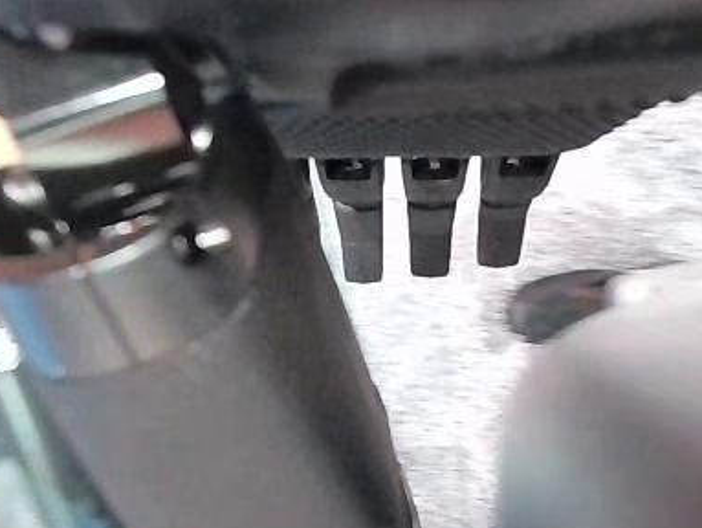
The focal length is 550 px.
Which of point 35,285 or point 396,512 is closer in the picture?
point 35,285

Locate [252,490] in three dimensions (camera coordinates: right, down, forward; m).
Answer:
(-0.012, 0.028, 0.067)

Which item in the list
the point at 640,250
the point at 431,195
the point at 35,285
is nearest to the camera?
the point at 35,285

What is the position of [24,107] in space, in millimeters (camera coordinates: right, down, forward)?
(-30, -14, 55)

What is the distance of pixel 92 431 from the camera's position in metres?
0.062

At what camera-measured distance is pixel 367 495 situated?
0.078 m

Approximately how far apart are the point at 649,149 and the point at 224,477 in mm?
574

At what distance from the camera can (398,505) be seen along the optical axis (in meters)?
0.086

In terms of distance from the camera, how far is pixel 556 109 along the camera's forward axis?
0.217 feet

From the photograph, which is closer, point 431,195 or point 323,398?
point 323,398

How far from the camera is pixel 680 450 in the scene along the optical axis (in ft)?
0.428

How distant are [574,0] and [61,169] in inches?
1.97

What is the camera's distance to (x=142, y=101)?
0.180 feet

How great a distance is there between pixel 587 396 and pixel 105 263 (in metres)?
0.145

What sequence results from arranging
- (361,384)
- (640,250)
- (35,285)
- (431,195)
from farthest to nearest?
(640,250) → (431,195) → (361,384) → (35,285)

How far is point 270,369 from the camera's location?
62 mm

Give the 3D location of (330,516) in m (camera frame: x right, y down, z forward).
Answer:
(-0.003, 0.034, 0.074)

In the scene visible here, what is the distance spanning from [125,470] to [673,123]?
59.2 centimetres

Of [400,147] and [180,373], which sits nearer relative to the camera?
[180,373]

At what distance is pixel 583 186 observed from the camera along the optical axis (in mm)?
551

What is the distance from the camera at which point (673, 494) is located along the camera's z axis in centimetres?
12.3

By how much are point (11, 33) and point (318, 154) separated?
0.039m
